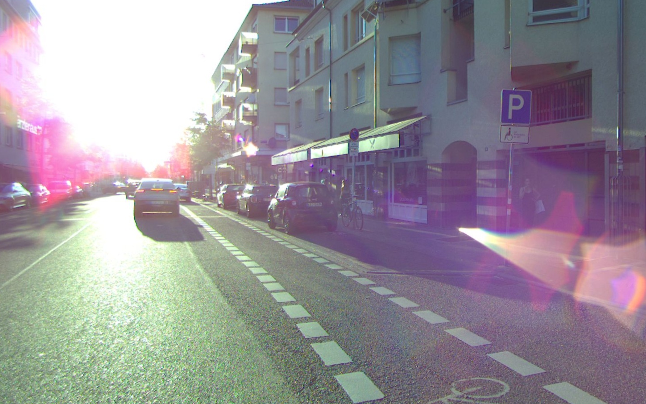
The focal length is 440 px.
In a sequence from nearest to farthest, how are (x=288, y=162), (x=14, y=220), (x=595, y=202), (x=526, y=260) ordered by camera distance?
(x=526, y=260) → (x=595, y=202) → (x=14, y=220) → (x=288, y=162)

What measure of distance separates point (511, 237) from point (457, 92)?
5.66 m

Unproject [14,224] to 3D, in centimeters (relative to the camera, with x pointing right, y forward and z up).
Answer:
(-1008, 1528, -68)

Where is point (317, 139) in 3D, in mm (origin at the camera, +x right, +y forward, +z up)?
(-238, 22042, 2994)

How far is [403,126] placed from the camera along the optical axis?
16462 millimetres

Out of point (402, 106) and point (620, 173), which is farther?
point (402, 106)

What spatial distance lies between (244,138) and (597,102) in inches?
1559

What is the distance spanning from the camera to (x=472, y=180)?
1464cm

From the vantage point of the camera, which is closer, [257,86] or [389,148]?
[389,148]

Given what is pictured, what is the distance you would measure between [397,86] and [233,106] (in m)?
37.5

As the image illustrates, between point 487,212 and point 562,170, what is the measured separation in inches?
87.0

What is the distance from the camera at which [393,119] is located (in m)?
16.3

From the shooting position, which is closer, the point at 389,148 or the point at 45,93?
the point at 389,148

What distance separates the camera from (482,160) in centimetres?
1202

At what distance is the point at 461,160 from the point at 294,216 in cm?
591

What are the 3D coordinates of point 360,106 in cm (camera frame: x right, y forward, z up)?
(168, 1926, 409)

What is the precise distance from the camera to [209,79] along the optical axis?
224 ft

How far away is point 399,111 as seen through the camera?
16.2 m

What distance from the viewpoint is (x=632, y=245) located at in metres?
8.10

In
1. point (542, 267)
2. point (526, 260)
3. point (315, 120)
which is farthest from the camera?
point (315, 120)

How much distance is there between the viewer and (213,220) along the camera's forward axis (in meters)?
16.9

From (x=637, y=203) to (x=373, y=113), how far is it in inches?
440

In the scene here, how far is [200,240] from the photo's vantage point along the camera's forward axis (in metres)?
11.3
